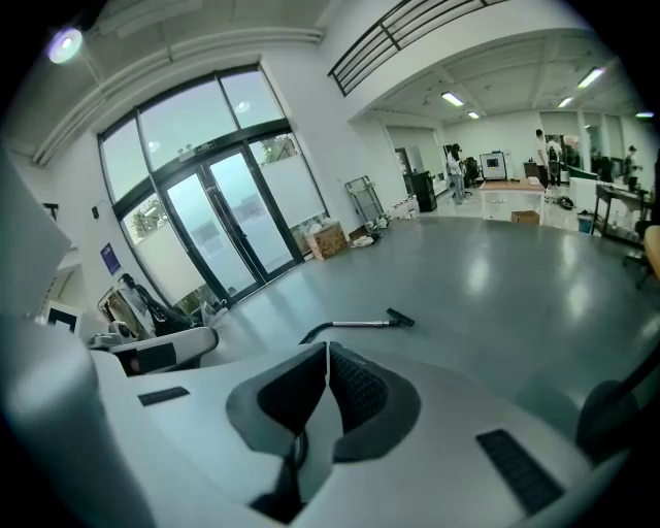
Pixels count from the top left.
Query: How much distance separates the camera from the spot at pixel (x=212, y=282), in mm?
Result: Approximately 2247 mm.
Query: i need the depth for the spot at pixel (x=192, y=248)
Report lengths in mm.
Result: Around 1997 mm.
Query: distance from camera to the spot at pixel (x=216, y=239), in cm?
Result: Roughly 218.6 cm.
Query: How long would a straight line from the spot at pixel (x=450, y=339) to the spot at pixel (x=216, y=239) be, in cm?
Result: ~304.8 cm
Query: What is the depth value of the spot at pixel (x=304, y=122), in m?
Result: Close to 2.219 m.
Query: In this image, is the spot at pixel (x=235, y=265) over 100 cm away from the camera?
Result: Yes
